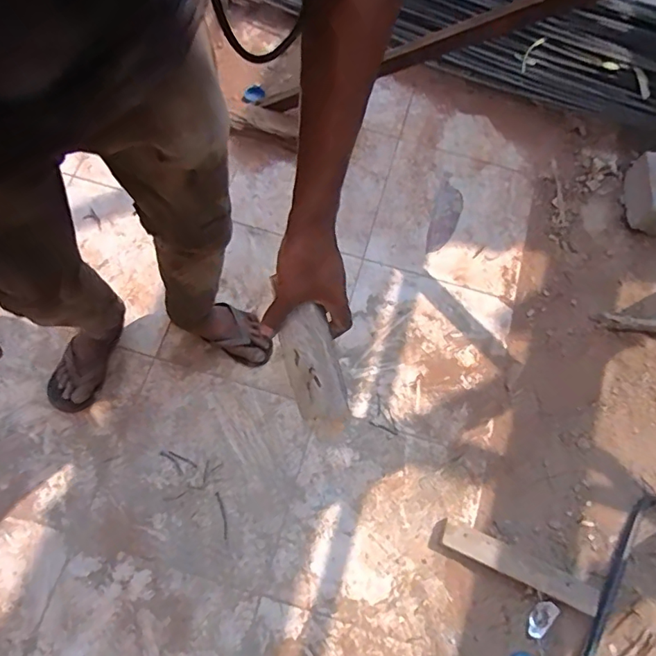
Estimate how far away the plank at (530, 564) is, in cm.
101.5
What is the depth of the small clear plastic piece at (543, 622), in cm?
100.4
